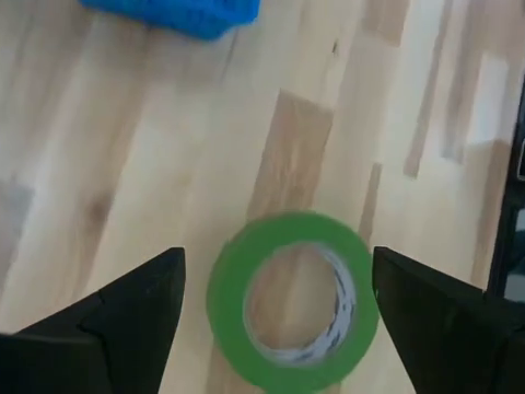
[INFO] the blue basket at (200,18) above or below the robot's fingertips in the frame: above
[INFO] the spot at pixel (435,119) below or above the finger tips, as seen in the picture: above
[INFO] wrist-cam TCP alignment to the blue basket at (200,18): left by 3.8 cm / up by 8.5 cm
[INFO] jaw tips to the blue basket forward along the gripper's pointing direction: 12.7 cm
